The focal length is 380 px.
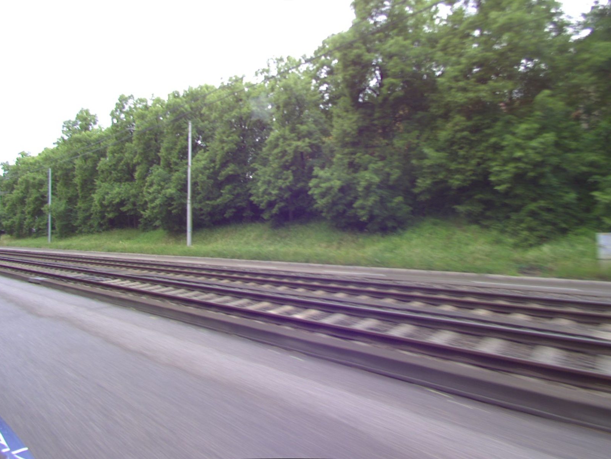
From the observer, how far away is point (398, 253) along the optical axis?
20711mm

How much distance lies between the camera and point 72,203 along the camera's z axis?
180 ft

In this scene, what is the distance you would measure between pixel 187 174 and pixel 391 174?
20.5 meters

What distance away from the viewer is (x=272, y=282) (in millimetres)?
12980

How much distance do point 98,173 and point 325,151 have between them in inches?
1495

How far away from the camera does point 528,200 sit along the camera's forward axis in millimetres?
18190

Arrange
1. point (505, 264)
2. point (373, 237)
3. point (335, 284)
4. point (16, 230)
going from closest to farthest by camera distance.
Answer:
point (335, 284)
point (505, 264)
point (373, 237)
point (16, 230)

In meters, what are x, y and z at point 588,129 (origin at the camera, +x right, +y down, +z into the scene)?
(13.44, -4.60, 18.66)

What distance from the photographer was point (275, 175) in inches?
1090

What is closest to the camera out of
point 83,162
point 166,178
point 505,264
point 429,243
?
point 505,264

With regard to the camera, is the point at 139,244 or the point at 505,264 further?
the point at 139,244

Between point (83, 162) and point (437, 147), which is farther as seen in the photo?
point (83, 162)

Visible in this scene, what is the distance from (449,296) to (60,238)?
5921 cm

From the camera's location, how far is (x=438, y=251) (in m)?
19.3

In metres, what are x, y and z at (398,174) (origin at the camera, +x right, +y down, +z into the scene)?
(5.48, -3.17, 22.68)

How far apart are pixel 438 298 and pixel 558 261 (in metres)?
9.59

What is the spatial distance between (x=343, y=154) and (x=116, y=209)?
30236 mm

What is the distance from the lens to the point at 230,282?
12.4 meters

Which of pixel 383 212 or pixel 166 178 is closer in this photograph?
pixel 383 212

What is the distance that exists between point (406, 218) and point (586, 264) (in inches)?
360

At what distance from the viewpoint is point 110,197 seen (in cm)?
4273

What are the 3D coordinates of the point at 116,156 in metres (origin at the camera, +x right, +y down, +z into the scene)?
(-23.21, -8.73, 45.81)

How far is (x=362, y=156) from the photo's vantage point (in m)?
23.1
